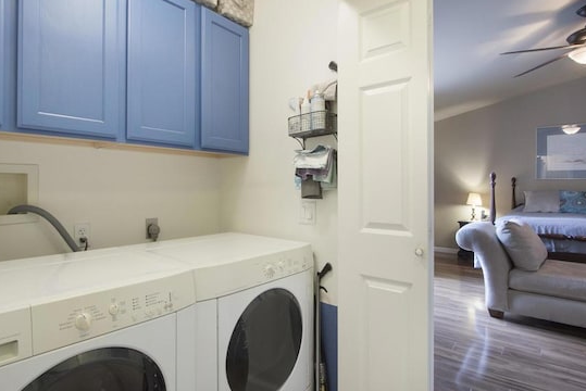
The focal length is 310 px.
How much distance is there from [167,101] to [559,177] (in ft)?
20.2

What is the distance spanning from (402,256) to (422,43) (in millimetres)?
846

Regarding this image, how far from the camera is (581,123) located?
199 inches

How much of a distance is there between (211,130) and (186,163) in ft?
1.24

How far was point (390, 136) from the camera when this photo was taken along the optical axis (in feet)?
4.25

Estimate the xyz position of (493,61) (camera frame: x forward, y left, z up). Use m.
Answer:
(3.77, -2.40, 1.62)

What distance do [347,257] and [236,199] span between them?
0.96 meters

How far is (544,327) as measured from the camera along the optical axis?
2.76m

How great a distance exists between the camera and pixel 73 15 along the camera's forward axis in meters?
1.22

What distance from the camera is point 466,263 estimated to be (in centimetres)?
501

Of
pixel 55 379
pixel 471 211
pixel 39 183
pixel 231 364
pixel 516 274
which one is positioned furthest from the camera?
pixel 471 211

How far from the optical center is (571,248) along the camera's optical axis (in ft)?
13.2

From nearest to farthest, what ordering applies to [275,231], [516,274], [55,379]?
1. [55,379]
2. [275,231]
3. [516,274]

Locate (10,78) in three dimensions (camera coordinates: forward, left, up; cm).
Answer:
(109, 103, 42)

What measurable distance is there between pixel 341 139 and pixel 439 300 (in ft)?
9.01

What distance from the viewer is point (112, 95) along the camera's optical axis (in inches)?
52.8

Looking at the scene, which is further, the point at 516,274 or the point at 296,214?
the point at 516,274

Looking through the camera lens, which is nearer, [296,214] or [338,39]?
[338,39]

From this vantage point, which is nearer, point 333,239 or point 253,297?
point 253,297

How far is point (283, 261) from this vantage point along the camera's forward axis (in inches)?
56.1

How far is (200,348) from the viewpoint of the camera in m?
1.08

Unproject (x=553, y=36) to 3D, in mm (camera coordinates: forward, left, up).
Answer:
(3603, -2982, 1827)

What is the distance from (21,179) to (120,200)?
1.41ft
